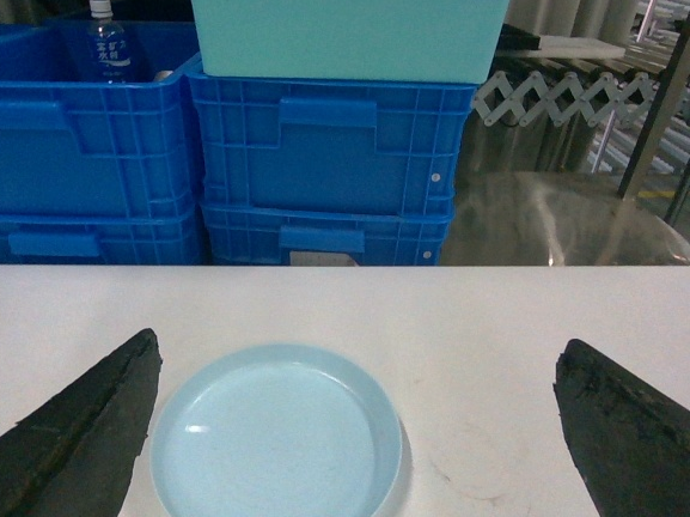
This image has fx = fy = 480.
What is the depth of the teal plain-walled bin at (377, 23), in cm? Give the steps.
Actual size ≈ 29.9 cm
Edges: (195, 18), (501, 27)
Apparent size = √((501 - 195)² + (27 - 18)²) = 306 px
Distance = focal length · actual size / apparent size = 480 · 29.9 / 306 = 46.9 cm
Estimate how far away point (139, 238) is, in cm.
56.5
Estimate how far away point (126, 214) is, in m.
0.550
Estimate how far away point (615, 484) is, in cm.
8.3
